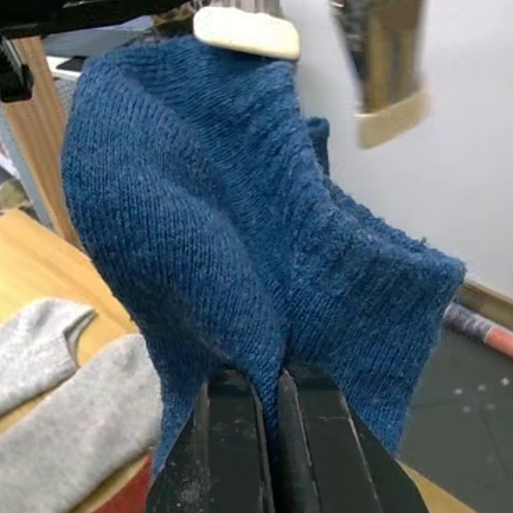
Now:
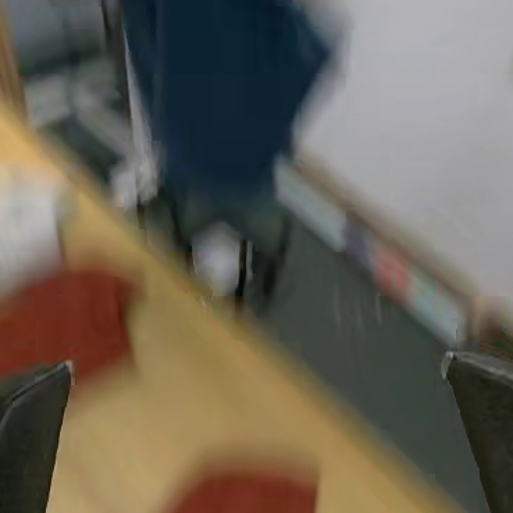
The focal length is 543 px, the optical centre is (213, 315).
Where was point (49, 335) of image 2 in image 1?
hidden
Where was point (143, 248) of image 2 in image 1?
hidden
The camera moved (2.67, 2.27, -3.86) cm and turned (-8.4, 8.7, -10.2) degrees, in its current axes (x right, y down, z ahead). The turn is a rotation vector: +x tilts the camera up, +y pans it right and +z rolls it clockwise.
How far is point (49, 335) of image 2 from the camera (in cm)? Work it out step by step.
Match in image 1: hidden, so can't triangulate
Depth by eye ≈ 34.4 cm
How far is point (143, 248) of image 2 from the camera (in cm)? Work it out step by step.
Match in image 1: hidden, so can't triangulate
Depth by eye ≈ 39.6 cm
